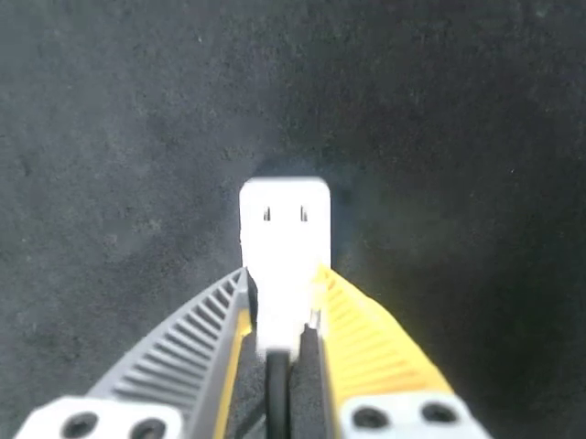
Operator: camera to pixel (70,123) distance pls
Use millimeters.
Robot: 143 mm
Operator: Which one's nearer, pixel (250,204) or pixel (248,354)?
Robot: pixel (250,204)
Operator: Determine whether pixel (67,68) is positioned at a distance of less than 260 mm from the camera.
Robot: yes
Operator: Estimate depth: pixel (235,213). Use millimeters.
Robot: 150 mm
Operator: How far would I have to move to get from pixel (250,204) to pixel (248,354) in a straight line, in millimeters?
Robot: 70 mm
Operator: What's the straight distance from pixel (466,241) over to pixel (67,68), in millimeters?
Robot: 150 mm
